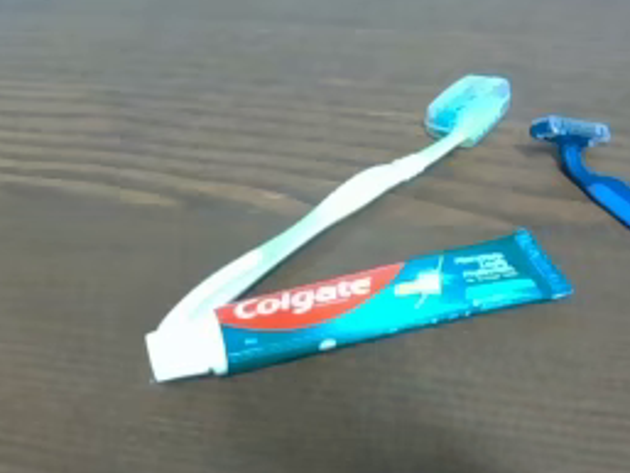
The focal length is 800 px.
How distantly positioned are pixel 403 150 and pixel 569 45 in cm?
11.9

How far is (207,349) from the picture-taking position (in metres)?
0.253

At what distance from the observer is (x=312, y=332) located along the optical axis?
260 mm

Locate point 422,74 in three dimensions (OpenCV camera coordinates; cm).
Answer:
(5.0, -7.5, 38.7)

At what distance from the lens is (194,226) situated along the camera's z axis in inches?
12.34

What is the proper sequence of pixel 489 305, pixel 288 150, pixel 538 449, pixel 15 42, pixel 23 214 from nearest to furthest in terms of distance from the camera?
pixel 538 449 → pixel 489 305 → pixel 23 214 → pixel 288 150 → pixel 15 42

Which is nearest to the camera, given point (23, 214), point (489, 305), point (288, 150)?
point (489, 305)

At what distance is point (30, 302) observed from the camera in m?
0.286

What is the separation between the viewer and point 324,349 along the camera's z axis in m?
0.266

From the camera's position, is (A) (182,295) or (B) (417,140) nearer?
(A) (182,295)

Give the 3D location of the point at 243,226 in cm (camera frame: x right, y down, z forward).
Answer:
(-2.8, -0.3, 31.3)

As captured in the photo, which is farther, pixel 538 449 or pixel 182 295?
pixel 182 295

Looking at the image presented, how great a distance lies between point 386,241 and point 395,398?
7.2 cm

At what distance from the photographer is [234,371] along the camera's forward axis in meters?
0.256

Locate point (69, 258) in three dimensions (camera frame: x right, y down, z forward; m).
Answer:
(-0.094, 0.009, 0.302)

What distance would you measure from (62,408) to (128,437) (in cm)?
2.6

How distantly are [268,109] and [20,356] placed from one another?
0.162 m

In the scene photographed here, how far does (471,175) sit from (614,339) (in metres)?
0.094

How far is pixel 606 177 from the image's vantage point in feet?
1.051

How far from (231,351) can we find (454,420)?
7.4cm

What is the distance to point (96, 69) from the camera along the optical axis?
1.294ft

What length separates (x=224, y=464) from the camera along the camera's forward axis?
0.238 meters

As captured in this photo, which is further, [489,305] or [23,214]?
[23,214]
